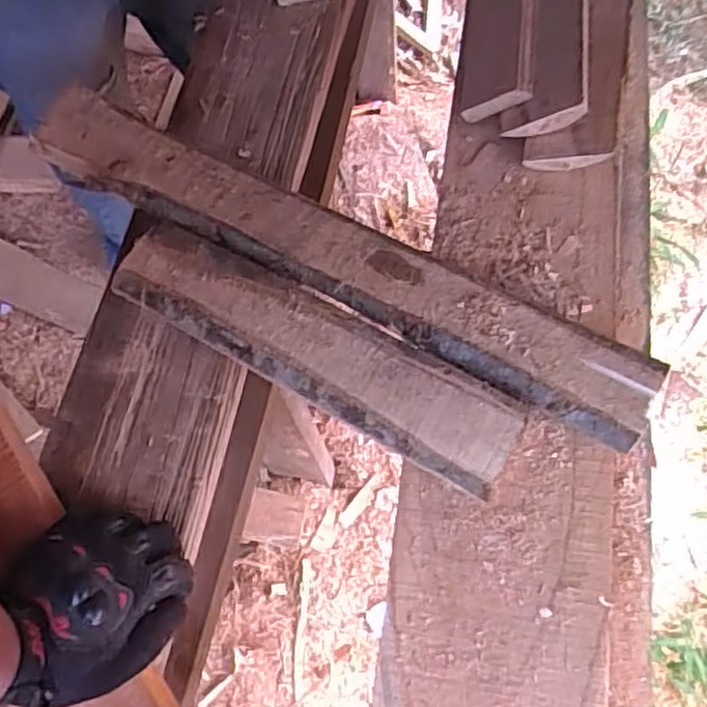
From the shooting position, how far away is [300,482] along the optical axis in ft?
4.069

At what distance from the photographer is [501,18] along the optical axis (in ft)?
2.289

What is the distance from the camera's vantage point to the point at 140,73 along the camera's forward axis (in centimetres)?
155.1

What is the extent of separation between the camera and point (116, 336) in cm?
64.4

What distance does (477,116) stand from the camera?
66.9cm

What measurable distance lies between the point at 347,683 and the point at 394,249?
0.895 meters

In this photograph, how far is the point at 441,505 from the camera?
1.825 ft

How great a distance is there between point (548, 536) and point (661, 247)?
54.74 inches

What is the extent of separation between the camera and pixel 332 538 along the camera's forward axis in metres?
1.236

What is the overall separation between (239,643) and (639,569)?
2.596 feet

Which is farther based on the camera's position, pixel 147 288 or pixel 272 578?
pixel 272 578

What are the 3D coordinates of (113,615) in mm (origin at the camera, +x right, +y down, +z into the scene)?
(-167, 183, 481)

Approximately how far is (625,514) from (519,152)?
344 mm

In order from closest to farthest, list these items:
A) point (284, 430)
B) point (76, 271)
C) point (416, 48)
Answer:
point (284, 430)
point (76, 271)
point (416, 48)

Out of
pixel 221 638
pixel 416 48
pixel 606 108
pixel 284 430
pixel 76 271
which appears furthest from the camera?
pixel 416 48

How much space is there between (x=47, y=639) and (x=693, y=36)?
210.0cm

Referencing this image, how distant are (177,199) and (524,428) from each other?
15.41 inches

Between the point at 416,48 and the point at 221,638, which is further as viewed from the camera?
the point at 416,48

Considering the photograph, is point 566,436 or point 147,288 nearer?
point 566,436

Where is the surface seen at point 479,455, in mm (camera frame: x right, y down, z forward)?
(100, 81, 548)

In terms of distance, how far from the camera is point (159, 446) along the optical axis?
0.603m

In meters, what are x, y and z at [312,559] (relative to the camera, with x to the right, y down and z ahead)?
(-0.072, 0.360, 1.206)

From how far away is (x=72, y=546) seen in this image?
1.667ft
